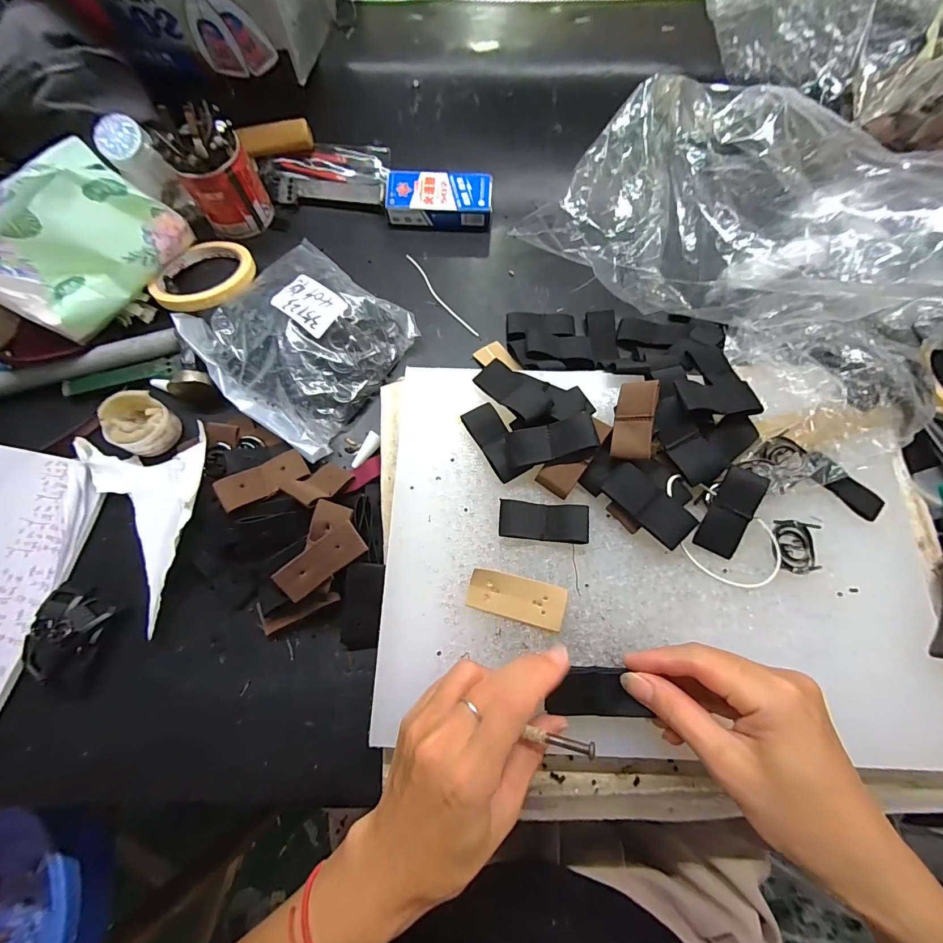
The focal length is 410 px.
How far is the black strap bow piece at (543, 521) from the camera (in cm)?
28.5
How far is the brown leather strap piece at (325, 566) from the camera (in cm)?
28.2
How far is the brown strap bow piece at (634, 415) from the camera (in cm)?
28.3
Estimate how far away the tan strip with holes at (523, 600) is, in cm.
27.0
